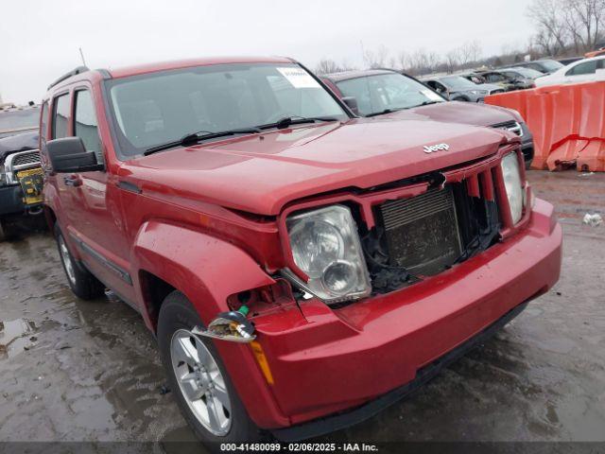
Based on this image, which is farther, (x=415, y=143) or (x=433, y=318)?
(x=415, y=143)

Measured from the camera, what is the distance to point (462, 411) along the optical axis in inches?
98.4

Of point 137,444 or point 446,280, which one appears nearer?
point 446,280

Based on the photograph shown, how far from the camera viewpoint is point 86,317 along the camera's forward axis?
446cm

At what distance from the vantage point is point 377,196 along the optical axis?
1.97 metres

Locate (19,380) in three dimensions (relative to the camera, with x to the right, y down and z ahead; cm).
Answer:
(-195, 106, 346)

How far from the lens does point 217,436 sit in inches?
89.6

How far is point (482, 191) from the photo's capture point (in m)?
2.38

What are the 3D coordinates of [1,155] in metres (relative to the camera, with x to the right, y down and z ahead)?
(-4.62, -1.10, 7.69)

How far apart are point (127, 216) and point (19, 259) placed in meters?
5.06

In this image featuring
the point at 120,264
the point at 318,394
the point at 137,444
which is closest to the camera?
the point at 318,394

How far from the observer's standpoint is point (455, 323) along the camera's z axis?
76.7 inches

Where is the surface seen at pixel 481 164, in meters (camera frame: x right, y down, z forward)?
(0.83, -0.29, 2.31)

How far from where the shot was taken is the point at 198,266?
6.41 feet

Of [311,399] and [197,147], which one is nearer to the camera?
[311,399]

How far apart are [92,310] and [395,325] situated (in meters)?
3.61

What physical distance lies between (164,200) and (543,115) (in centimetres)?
726

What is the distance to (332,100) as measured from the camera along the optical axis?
3.80 m

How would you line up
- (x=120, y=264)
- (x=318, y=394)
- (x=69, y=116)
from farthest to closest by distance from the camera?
1. (x=69, y=116)
2. (x=120, y=264)
3. (x=318, y=394)

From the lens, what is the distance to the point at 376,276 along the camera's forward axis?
2035 millimetres

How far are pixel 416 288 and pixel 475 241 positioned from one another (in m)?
0.50

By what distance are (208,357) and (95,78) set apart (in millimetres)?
2094

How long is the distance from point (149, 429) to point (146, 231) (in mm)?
1112
